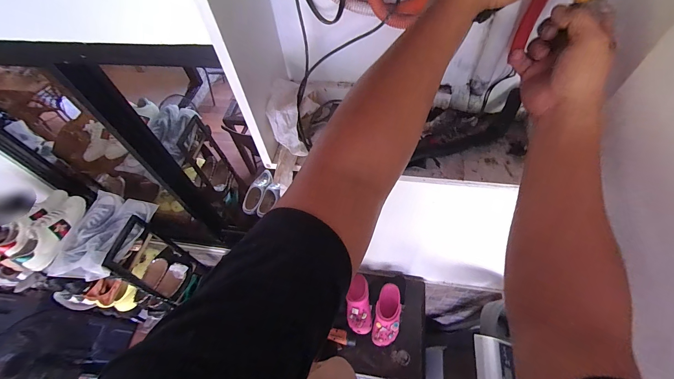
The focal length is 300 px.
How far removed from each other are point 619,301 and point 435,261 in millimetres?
1153

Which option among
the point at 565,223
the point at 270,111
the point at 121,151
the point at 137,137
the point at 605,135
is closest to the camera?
the point at 565,223

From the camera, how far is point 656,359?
0.273 m

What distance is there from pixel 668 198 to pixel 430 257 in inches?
44.22

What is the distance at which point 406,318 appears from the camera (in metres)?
1.330

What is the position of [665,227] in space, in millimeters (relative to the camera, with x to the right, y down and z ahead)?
(318, 37, 286)

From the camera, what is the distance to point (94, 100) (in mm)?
857

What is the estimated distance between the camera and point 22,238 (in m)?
1.031

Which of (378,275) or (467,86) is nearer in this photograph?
(467,86)

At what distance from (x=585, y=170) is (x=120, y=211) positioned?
1.376 metres

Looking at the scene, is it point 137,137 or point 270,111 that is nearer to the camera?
point 270,111

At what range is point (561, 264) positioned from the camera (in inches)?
11.49

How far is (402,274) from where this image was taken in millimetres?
1453

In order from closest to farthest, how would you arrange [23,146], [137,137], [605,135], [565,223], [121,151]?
[565,223], [605,135], [137,137], [121,151], [23,146]

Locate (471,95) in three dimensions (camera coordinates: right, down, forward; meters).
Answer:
(0.260, -0.183, 0.574)

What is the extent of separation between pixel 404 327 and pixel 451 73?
1.133 metres

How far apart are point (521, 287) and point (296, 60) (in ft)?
1.791

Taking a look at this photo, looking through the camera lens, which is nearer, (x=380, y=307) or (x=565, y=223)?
(x=565, y=223)

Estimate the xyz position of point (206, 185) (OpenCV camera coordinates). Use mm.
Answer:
(-722, -23, 1629)

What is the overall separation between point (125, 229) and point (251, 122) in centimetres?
91.3

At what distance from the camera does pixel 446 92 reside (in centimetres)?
57.5

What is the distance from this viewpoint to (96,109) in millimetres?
884

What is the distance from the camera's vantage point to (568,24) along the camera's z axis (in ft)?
1.026
